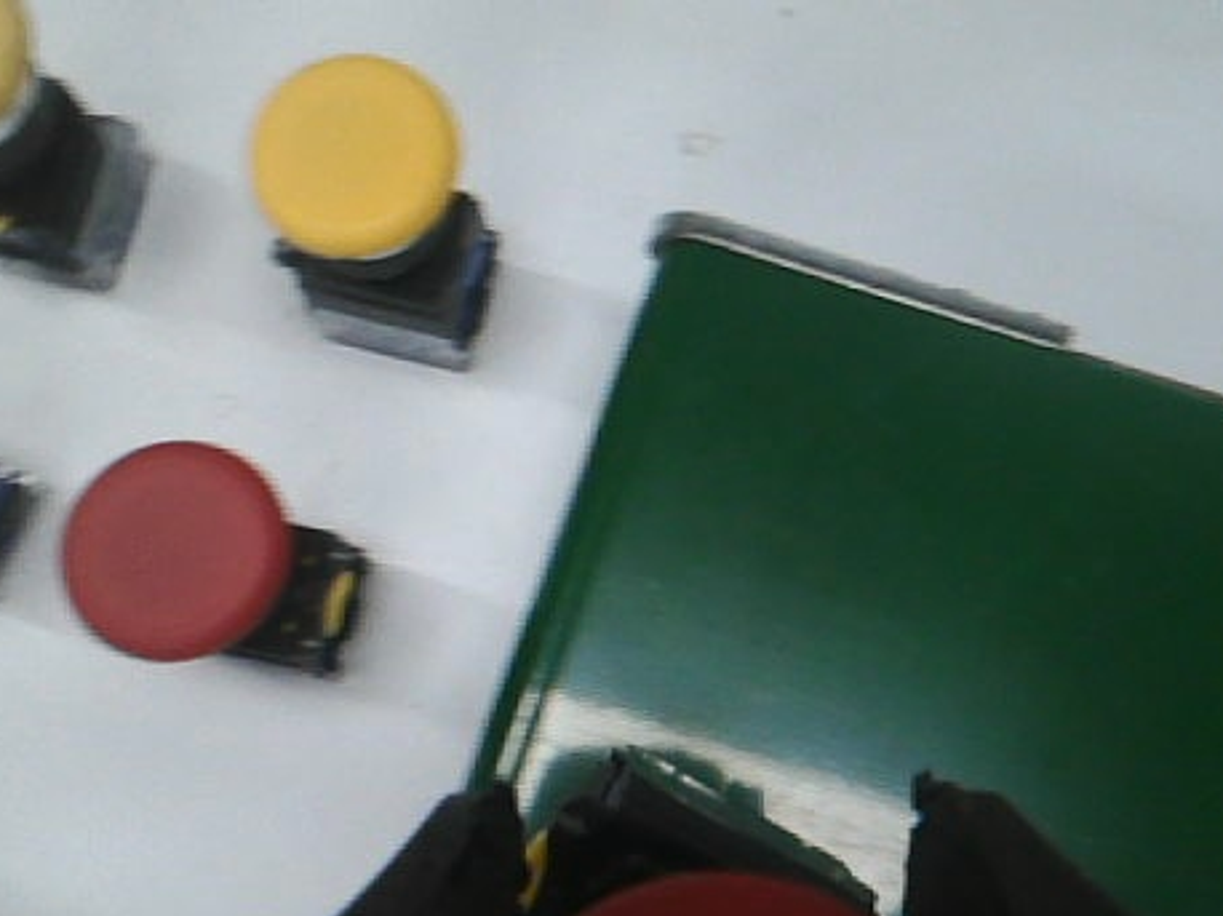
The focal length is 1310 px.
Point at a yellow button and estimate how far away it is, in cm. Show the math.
Pixel: (353, 148)
Edges: (252, 157), (457, 157)
Span in the image = 457 − 252 = 205 px
Actual span ≈ 3.7 cm
Distance = focal length × actual span / span in the image = 1310 × 3.7 / 205 = 23.6 cm
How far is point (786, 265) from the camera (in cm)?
24.3
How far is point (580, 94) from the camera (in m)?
0.32
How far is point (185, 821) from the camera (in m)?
0.29
